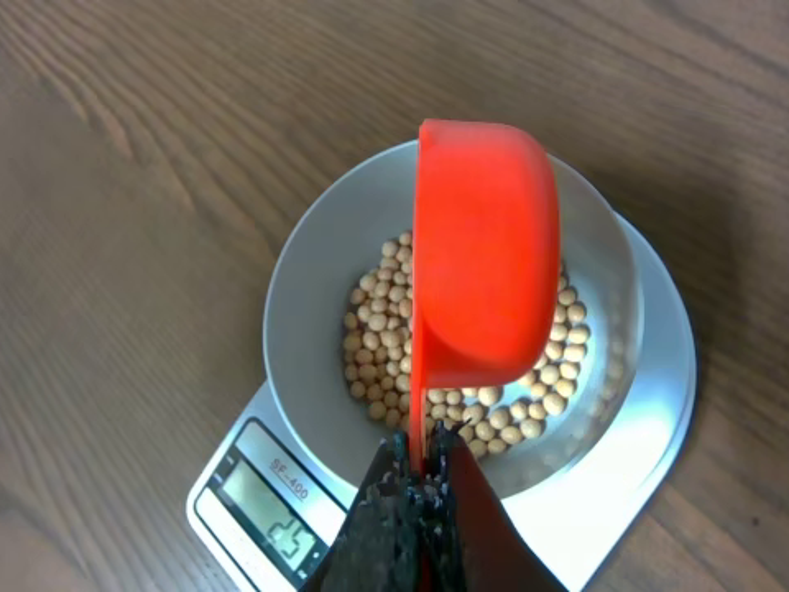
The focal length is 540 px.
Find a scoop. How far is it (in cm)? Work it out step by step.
Pixel: (487, 198)
Opposite edges: (413, 295), (554, 298)
Size in the image = sqrt((554 - 413)**2 + (298 - 295)**2) = 141 px
Real size ~ 2.6 cm
Distance from the camera = focal length * real size / size in the image = 540 * 2.6 / 141 = 10.0 cm
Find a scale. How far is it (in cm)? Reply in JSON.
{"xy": [268, 502], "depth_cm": 23.1}
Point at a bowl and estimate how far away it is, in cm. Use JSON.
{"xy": [359, 214], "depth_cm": 19.6}
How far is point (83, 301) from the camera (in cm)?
32.5
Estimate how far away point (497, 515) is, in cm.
6.5
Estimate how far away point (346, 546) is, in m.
0.07
